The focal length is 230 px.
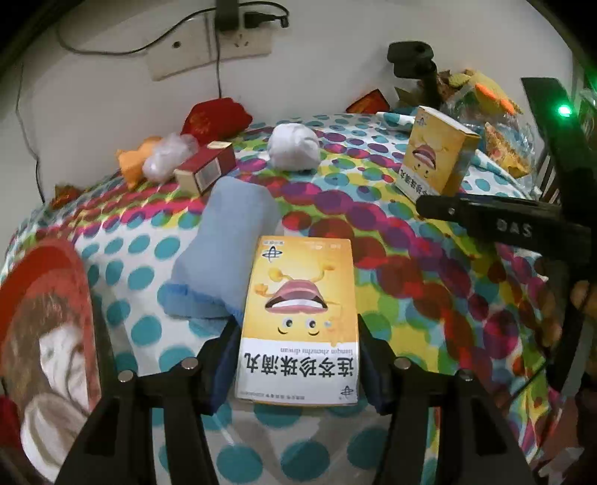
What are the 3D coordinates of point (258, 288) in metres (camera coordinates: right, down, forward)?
(-0.017, 0.015, 0.106)

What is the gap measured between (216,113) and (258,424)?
1.029ft

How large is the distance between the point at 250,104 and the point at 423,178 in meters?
0.269

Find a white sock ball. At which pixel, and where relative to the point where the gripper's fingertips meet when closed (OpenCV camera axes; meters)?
(294, 147), offset (0.000, -0.130, 0.054)

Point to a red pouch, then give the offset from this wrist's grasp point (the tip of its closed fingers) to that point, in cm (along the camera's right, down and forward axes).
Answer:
(216,119), offset (-9.8, -20.7, 10.8)

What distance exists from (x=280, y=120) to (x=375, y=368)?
356 mm

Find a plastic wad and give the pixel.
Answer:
(163, 157)

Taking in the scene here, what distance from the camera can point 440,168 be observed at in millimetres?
142

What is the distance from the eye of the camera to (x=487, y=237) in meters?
0.089

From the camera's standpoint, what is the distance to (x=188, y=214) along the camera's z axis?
0.187m

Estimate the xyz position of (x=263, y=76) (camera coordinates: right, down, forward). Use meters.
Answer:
(-0.045, -0.262, 0.256)

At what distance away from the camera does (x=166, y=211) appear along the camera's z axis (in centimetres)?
19.2

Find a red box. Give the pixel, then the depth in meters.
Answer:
[207, 168], 0.195 meters

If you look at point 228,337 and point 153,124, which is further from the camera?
point 153,124

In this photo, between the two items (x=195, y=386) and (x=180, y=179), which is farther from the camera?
(x=180, y=179)

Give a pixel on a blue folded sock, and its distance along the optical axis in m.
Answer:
[227, 254], 0.112 m

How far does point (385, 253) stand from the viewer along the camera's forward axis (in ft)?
0.507

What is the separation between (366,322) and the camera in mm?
124

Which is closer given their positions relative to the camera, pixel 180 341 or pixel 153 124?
pixel 180 341

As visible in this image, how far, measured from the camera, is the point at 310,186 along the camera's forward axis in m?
0.204

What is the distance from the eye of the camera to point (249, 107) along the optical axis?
0.946 feet

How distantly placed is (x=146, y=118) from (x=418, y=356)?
0.404 m
